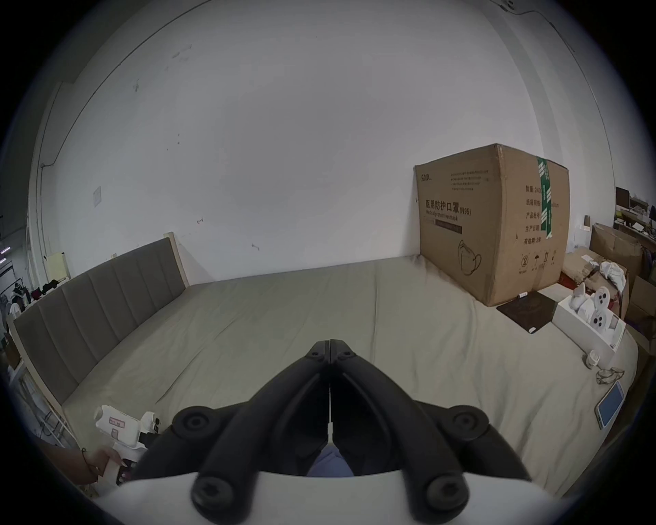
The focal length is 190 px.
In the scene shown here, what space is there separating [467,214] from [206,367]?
0.95m

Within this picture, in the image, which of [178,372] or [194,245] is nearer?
[178,372]

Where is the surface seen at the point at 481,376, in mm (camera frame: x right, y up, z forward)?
(320, -237, 271)

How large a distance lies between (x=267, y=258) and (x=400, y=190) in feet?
2.74

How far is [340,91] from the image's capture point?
0.78 meters

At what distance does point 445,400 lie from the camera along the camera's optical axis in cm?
25.8

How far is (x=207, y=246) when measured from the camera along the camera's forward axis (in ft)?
3.45

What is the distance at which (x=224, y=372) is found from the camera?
399 mm

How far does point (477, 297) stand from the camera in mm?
536

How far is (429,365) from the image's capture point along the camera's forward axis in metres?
0.35

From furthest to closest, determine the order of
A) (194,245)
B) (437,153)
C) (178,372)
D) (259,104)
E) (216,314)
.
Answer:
(194,245) → (437,153) → (259,104) → (216,314) → (178,372)

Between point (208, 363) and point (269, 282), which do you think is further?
point (269, 282)

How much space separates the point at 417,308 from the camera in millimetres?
561

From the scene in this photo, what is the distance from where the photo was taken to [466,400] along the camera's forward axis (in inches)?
9.42

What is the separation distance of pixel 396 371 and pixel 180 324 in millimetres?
808

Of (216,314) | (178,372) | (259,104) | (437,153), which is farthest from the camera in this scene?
(437,153)

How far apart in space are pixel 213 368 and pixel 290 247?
29.51 inches

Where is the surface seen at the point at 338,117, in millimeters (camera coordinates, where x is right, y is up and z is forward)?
(57, 762, 832)

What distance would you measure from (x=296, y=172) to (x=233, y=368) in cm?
90.9

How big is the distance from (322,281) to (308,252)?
24.9 centimetres

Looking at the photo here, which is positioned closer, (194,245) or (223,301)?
(223,301)

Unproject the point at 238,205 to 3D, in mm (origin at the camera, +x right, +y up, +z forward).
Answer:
(-496, 317, 982)

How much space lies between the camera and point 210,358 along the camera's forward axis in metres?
0.45
